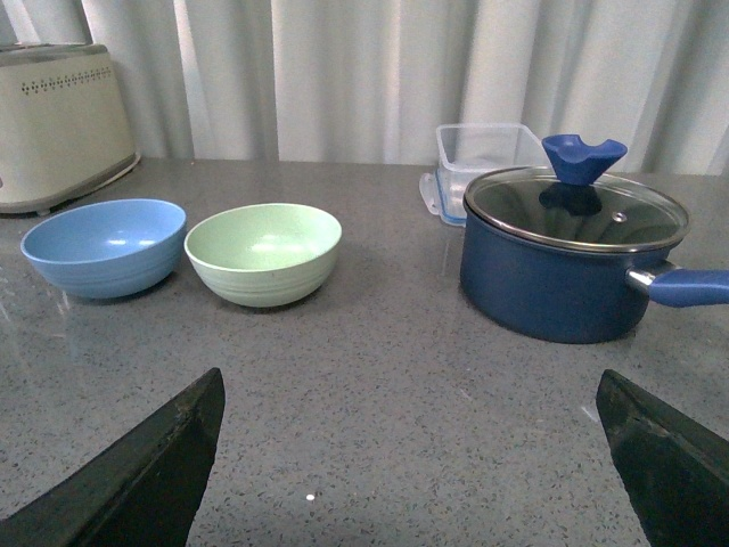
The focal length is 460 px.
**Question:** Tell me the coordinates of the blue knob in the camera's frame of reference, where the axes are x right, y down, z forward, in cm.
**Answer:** (15.7, -8.6, 33.3)

